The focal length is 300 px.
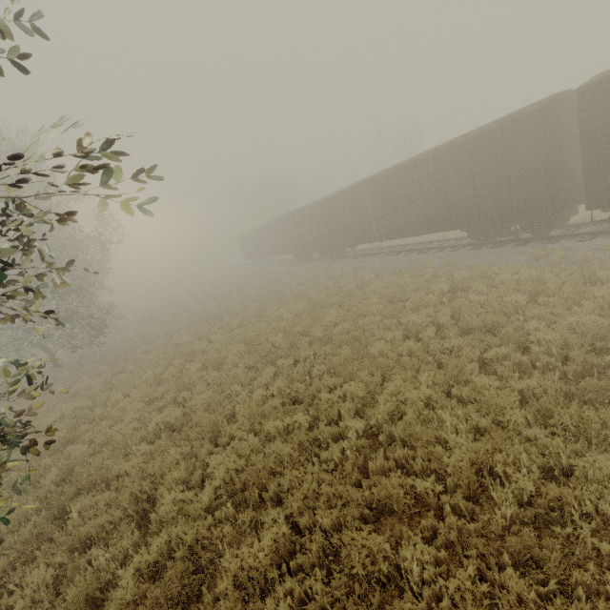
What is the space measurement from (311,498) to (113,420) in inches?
330

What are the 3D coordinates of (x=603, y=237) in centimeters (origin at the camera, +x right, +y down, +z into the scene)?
(1023, -230, 1044)

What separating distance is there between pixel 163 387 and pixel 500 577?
33.0 ft

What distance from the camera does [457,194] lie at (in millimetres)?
13477

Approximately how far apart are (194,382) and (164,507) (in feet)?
20.0

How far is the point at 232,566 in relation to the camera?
3889 millimetres

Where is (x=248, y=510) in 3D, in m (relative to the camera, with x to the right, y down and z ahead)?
(-0.96, 3.46, 5.14)

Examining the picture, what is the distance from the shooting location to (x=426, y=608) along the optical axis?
318 centimetres

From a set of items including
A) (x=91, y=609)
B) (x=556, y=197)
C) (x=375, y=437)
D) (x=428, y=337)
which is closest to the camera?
(x=91, y=609)

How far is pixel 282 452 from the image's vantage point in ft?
18.4

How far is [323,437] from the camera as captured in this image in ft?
20.7

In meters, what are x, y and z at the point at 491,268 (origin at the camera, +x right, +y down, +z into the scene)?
(6.97, -1.37, 11.41)

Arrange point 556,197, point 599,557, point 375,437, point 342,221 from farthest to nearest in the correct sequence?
point 342,221, point 556,197, point 375,437, point 599,557

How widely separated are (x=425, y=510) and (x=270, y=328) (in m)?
10.4

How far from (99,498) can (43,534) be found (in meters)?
0.96

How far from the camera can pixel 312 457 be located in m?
5.70

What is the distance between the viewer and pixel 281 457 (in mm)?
6051

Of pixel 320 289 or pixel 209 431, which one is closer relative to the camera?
pixel 209 431

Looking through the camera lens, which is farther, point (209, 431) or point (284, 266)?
point (284, 266)

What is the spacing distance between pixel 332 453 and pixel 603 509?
3.64 m

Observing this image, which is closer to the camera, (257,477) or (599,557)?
(599,557)

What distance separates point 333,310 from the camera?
1321 centimetres
